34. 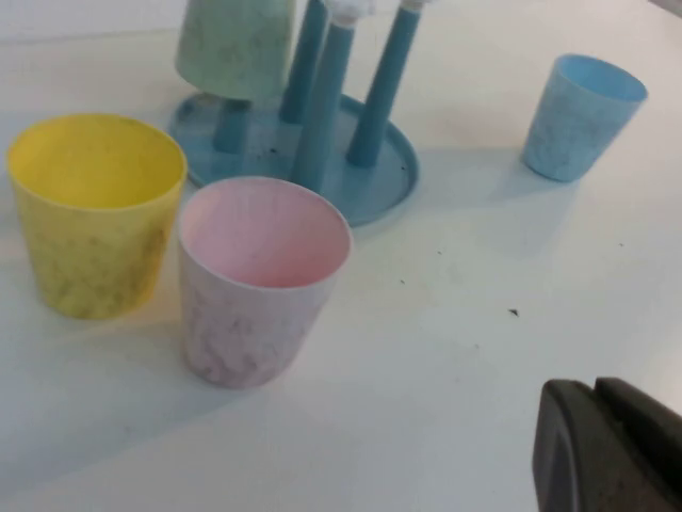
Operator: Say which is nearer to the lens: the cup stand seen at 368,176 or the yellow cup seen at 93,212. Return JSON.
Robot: {"estimate": "yellow cup"}
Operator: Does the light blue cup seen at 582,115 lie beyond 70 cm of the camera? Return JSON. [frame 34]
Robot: {"estimate": false}
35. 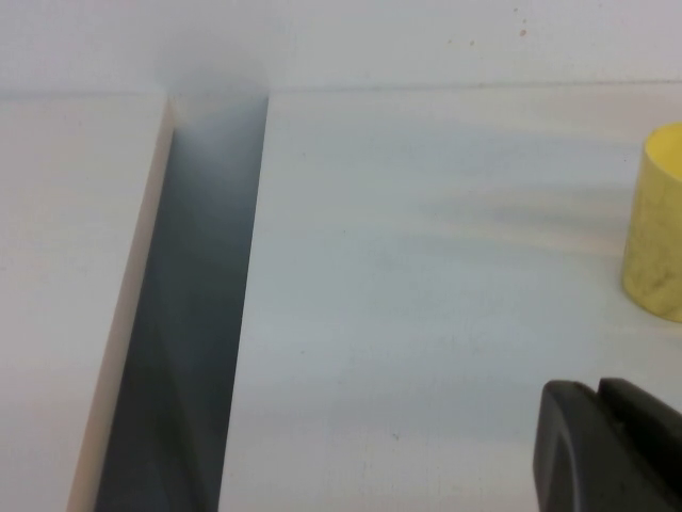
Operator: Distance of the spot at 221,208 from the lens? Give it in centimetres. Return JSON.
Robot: {"estimate_cm": 67.8}
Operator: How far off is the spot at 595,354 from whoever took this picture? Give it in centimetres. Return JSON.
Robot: {"estimate_cm": 33.5}
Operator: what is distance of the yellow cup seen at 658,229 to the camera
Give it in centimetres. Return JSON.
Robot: {"estimate_cm": 31.3}
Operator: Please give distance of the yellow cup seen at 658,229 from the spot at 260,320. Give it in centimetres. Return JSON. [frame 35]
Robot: {"estimate_cm": 20.8}
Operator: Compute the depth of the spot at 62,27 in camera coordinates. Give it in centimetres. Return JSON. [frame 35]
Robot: {"estimate_cm": 56.2}
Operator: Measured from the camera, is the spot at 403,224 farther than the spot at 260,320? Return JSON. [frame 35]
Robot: {"estimate": true}
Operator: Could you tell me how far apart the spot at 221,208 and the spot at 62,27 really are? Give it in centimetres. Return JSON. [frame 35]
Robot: {"estimate_cm": 22.0}
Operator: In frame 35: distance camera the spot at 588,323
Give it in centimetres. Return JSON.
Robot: {"estimate_cm": 35.3}
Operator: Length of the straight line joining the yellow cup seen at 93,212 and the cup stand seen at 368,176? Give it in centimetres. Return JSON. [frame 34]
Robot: {"estimate_cm": 25.5}
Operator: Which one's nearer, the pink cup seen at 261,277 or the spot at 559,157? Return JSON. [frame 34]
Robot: {"estimate": "pink cup seen at 261,277"}
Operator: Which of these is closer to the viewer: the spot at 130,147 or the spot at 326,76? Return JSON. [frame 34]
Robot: {"estimate": "spot at 130,147"}
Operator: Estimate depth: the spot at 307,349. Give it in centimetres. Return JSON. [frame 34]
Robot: {"estimate_cm": 35.6}
